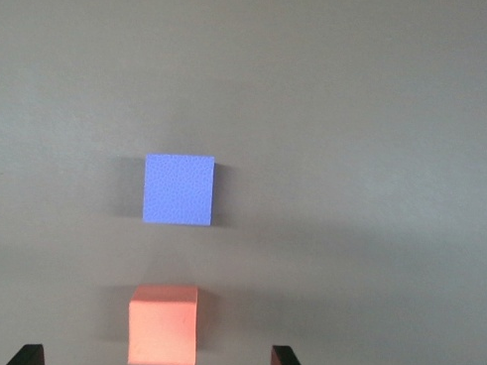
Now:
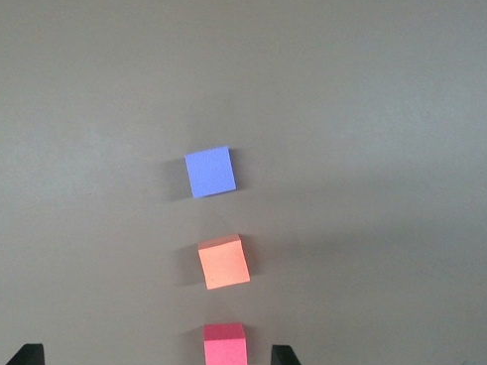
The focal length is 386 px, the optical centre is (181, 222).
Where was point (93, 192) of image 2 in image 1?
[7, 173]
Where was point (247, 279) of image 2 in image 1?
[191, 362]
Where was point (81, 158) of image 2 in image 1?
[2, 118]
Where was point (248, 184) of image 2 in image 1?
[230, 221]
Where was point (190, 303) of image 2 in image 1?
out of view
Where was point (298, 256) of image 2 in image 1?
[273, 340]
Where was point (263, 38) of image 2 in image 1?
[307, 19]
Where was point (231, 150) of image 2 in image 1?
[218, 165]
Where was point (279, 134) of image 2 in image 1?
[293, 162]
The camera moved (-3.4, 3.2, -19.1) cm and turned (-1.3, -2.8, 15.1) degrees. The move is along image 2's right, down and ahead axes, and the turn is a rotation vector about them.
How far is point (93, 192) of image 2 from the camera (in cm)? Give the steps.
Same point in image 1: (7, 173)
Lens distortion: small
Corrected for the turn = (7, 173) rotated by (1.3, 2.8, -15.1) degrees = (21, 209)
Disparity in x = 21 - 93 = -72 px
Pixels from centre = 21 - 181 = -160 px
Depth = (focal length * move right - pixels from centre * move ahead) / disparity = (386 * (-3.4) - (-160) * (-19.1)) / (-72) = (-1312.4 - 3056) / (-72) = -4368.4 / (-72) = 60.7 cm
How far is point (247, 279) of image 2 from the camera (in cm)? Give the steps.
Same point in image 1: (191, 362)
Lens distortion: small
Corrected for the turn = (191, 362) rotated by (1.3, 2.8, -15.1) degrees = (244, 343)
Disparity in y = 343 - 279 = 64 px
Pixels from centre = 343 - 222 = 121 px
Depth = (focal length * move down - pixels from centre * move ahead) / disparity = (386 * 3.2 - 121 * (-19.1)) / 64 = (1235.2 - (-2311.1)) / 64 = 3546.3 / 64 = 55.4 cm
